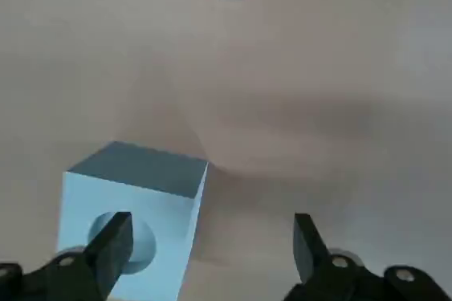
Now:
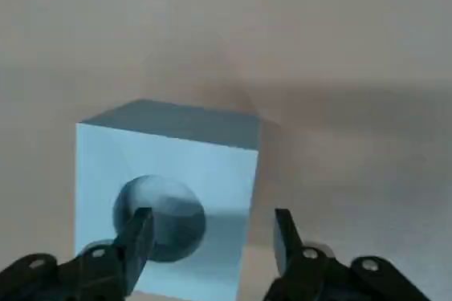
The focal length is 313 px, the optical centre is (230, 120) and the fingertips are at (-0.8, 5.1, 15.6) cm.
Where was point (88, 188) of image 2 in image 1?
[70, 218]
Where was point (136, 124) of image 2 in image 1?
[110, 171]
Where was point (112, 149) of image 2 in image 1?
[90, 192]
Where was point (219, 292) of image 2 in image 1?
[165, 297]
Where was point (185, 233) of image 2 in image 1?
[141, 253]
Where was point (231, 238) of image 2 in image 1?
[177, 258]
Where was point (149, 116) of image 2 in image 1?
[120, 162]
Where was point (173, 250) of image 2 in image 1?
[132, 265]
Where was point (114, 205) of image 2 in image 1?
[88, 231]
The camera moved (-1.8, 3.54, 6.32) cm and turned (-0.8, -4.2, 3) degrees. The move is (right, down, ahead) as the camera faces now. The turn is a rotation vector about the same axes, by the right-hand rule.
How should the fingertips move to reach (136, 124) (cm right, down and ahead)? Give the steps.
In image 1: (110, 171)
Lens distortion: small
Without the rotation = (110, 171) rotated by (0.8, 4.2, -3) degrees = (138, 171)
Parallax in y = 171 - 124 = 47 px
Pixels from centre = 171 - 120 = 51 px
Depth = (focal length * move down - pixels from centre * move ahead) / parallax = (313 * 3.54 - 51 * 6.32) / 47 = (1108.02 - 322.32) / 47 = 785.7 / 47 = 16.7 cm
Right of the camera = (x - centre x) * depth / focal length = (136 - 230) * 16.7 / 313 = -5.0 cm
Down from the camera = (y - centre y) * depth / focal length = (124 - 120) * 16.7 / 313 = 0.2 cm
From the fingertips = (right, down, depth) - fingertips = (-5.0, 0.2, 16.7) - (-0.8, 5.1, 15.6) = (-4.2, -4.9, 1.1) cm
Between the fingers? no
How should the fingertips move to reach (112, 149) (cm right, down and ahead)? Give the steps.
In image 1: (90, 192)
Lens distortion: small
Without the rotation = (90, 192) rotated by (0.8, 4.2, -3) degrees = (121, 192)
Parallax in y = 192 - 149 = 43 px
Pixels from centre = 192 - 120 = 72 px
Depth = (focal length * move down - pixels from centre * move ahead) / parallax = (313 * 3.54 - 72 * 6.32) / 43 = (1108.02 - 455.04) / 43 = 652.98 / 43 = 15.2 cm
Right of the camera = (x - centre x) * depth / focal length = (112 - 230) * 15.2 / 313 = -5.7 cm
Down from the camera = (y - centre y) * depth / focal length = (149 - 120) * 15.2 / 313 = 1.4 cm
From the fingertips = (right, down, depth) - fingertips = (-5.7, 1.4, 15.2) - (-0.8, 5.1, 15.6) = (-4.9, -3.7, -0.4) cm
Between the fingers? no
